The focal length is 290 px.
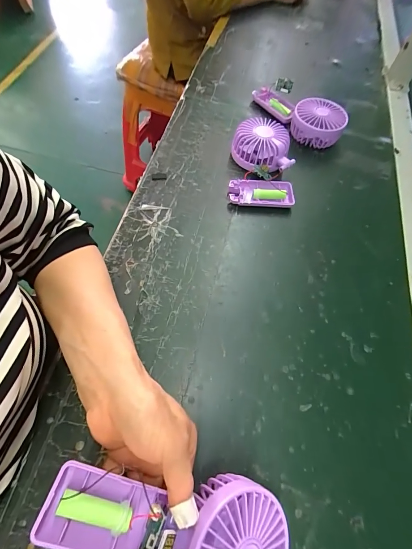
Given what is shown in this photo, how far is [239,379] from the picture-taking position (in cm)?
30.8

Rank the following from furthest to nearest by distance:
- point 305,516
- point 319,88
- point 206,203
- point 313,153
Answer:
point 319,88 → point 313,153 → point 206,203 → point 305,516

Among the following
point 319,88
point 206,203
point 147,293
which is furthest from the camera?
point 319,88

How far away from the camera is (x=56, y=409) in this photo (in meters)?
0.287

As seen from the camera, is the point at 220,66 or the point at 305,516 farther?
the point at 220,66

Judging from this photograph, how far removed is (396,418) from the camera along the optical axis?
303 mm

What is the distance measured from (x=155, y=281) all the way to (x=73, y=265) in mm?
102

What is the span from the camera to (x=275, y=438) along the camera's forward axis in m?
0.287

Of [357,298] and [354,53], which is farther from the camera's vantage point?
[354,53]

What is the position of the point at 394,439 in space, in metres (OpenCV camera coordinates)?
(0.193, 0.169, 0.294)

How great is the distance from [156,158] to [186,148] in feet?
0.185

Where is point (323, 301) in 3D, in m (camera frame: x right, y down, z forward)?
(0.146, 0.034, 0.359)

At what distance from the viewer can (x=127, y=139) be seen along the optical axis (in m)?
1.147

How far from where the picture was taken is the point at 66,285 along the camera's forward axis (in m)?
0.269

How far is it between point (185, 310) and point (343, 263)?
0.733 ft

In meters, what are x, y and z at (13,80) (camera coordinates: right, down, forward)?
(-1.366, -1.379, 2.041)

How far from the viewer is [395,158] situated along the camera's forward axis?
50.2 centimetres

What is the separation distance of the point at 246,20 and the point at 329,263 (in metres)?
0.694

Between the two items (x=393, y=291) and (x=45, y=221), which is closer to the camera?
(x=45, y=221)

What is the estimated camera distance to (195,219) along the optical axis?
0.409 m

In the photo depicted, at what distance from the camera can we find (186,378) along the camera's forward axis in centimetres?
30.7

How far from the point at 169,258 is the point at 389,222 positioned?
0.332 meters

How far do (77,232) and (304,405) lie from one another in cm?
30.0
